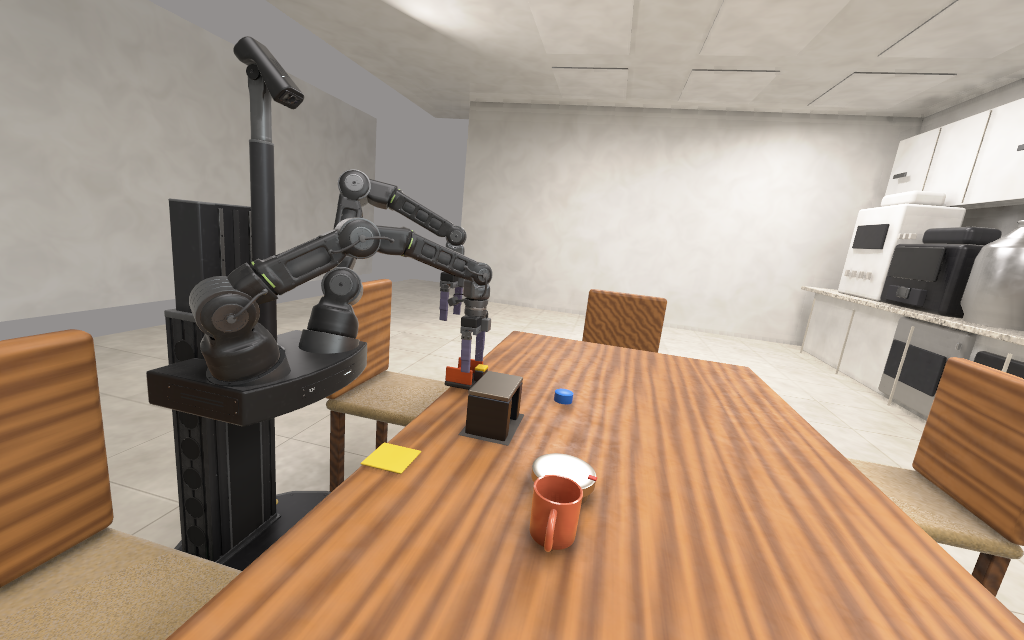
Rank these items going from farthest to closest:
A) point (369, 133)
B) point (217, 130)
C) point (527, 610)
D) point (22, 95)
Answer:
point (369, 133), point (217, 130), point (22, 95), point (527, 610)

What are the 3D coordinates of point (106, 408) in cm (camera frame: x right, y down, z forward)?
(-236.4, 51.6, 241.5)

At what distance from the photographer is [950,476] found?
1.430m

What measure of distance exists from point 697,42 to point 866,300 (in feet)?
10.604

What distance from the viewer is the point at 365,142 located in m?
8.430

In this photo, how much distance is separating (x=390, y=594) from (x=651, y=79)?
5906mm

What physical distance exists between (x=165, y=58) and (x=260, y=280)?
5845 millimetres

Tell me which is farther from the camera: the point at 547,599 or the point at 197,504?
the point at 197,504

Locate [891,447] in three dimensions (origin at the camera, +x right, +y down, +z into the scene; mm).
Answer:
(2737, 920, 2988)

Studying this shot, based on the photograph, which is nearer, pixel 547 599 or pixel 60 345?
pixel 547 599

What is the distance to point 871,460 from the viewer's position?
2.754 meters

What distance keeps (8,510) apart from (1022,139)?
639.0cm

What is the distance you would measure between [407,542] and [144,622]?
0.539 metres

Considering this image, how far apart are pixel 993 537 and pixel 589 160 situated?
608.5 centimetres

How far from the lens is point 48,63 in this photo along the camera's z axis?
3.748 m

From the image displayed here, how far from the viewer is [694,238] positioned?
6.296m

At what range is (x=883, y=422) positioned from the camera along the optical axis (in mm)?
3461

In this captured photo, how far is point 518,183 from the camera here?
676.5cm

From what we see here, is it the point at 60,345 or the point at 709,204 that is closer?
the point at 60,345

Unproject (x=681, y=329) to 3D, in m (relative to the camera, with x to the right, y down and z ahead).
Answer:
(2.678, 0.150, 6.546)

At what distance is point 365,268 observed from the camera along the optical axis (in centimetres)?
908.2

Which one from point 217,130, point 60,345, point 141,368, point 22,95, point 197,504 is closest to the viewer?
point 60,345

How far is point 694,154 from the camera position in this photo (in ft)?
19.988
